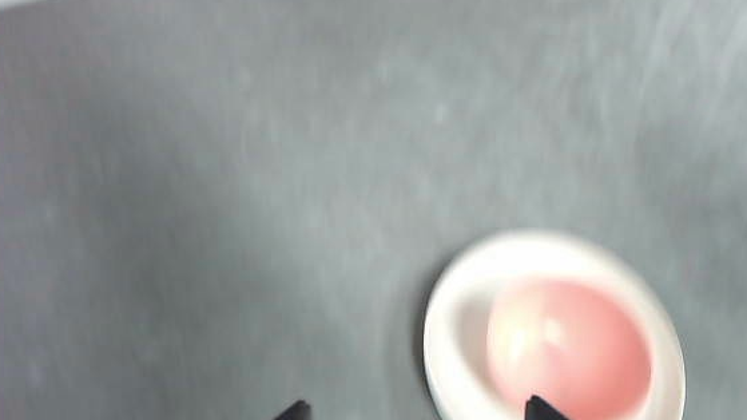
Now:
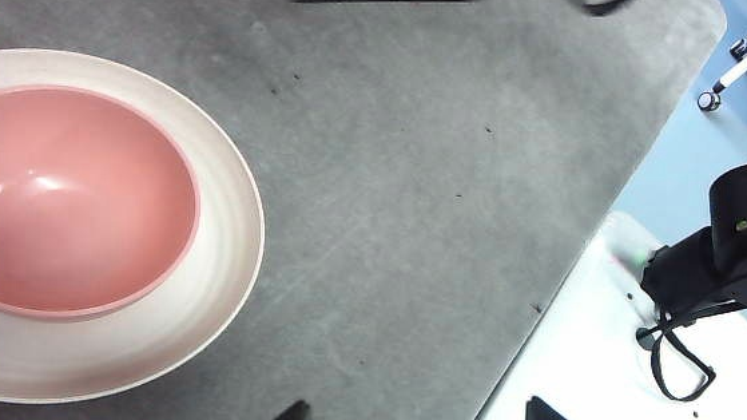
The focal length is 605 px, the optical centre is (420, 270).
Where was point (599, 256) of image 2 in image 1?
out of view
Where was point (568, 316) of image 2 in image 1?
out of view
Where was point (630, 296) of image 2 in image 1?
out of view
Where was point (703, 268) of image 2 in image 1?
out of view
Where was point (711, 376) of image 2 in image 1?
out of view
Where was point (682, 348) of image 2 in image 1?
out of view
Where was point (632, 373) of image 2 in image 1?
out of view
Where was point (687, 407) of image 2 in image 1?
out of view
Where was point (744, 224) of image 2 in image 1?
out of view
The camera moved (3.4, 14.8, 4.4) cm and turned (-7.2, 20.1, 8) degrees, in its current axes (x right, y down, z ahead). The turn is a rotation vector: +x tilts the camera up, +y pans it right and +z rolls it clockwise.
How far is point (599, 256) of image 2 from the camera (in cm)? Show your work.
Same point in image 1: out of view, so can't triangulate
Depth ≈ 51.6 cm
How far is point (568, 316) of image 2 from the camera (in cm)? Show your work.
Same point in image 1: out of view, so can't triangulate
Depth ≈ 47.3 cm
